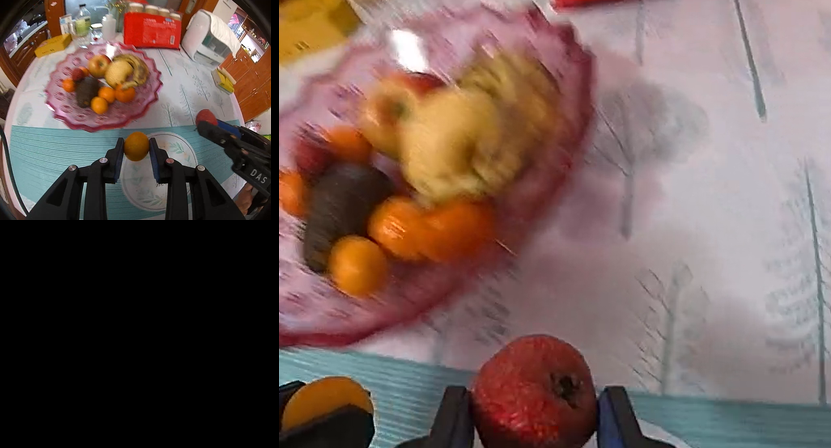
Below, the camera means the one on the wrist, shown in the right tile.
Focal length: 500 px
distance between the orange seen at (328, 399) and the dark calyx seen at (568, 389)	102 millimetres
farther-by pixel (351, 134) vs the orange seen at (328, 399)	171 millimetres
pixel (729, 318) depth (from camera)	238 millimetres
